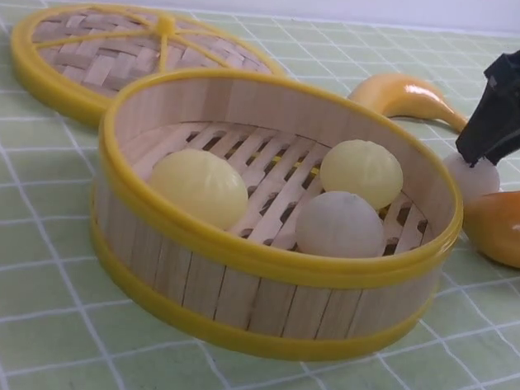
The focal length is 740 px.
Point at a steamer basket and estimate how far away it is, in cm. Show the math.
Position in the image: (280, 303)
Edges: (102, 166), (440, 269)
Span in pixels = √((440 - 102)² + (269 - 166)²) = 353 px
True span ≈ 18.9 cm
Distance from the camera = focal length × true span / span in pixels = 740 × 18.9 / 353 = 39.6 cm
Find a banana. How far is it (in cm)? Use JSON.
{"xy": [397, 95], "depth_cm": 67.3}
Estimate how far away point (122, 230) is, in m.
0.390
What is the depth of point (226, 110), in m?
0.525
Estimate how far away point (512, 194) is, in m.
0.528
